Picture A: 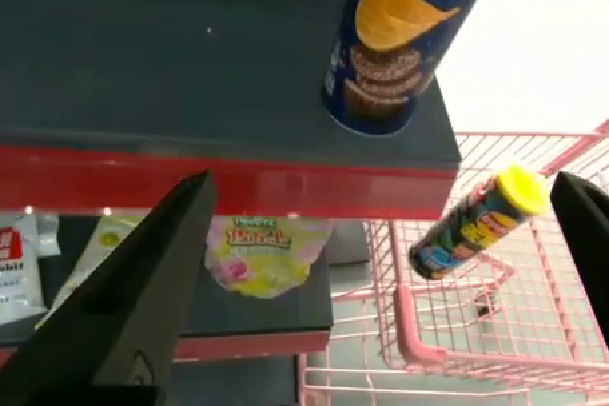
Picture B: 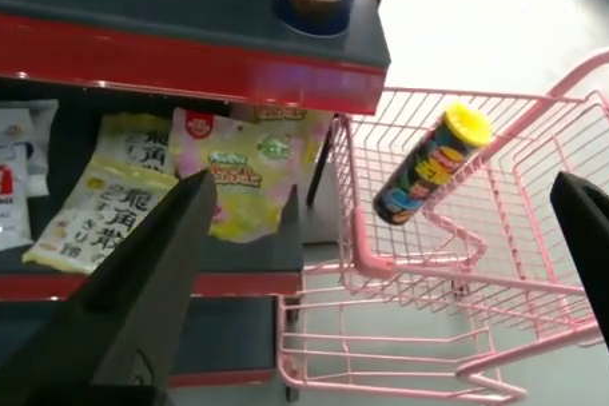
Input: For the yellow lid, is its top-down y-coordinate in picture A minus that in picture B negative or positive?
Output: Positive
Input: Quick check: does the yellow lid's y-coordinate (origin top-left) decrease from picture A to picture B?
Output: Yes
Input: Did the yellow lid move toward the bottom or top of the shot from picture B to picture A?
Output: Bottom
